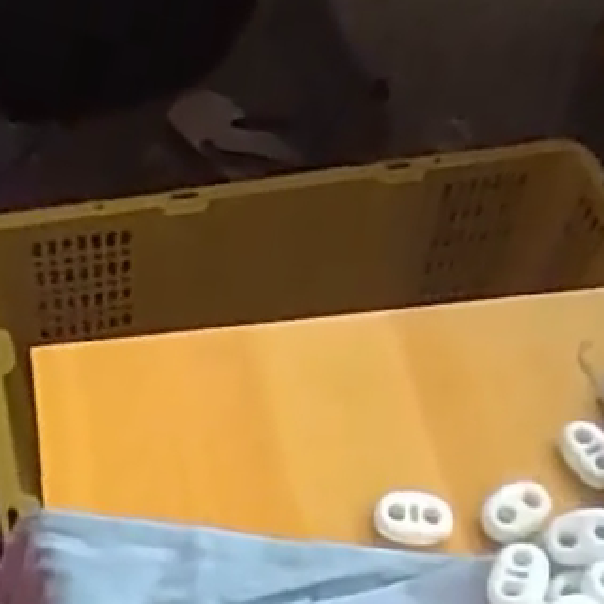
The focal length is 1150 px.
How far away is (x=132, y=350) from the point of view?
0.38m

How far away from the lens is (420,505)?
0.34m

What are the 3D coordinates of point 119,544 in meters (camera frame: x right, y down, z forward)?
(-0.051, 0.068, 0.322)

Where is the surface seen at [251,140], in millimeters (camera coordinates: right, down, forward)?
(-54, -171, 1206)

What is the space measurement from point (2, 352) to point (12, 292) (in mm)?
131

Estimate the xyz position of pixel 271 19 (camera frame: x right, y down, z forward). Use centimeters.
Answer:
(-3.0, -27.8, 112.5)

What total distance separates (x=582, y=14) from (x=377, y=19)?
0.27 meters

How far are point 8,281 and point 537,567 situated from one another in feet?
1.88

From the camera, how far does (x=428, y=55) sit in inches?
60.73

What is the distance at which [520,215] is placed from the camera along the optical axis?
34.73 inches

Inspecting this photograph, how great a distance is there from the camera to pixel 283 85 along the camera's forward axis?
1.18 m

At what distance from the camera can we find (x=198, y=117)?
3.911 ft

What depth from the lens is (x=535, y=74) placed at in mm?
1487

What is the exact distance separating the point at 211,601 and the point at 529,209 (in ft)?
2.04

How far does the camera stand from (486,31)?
1508 mm

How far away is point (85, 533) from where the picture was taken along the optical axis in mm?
324
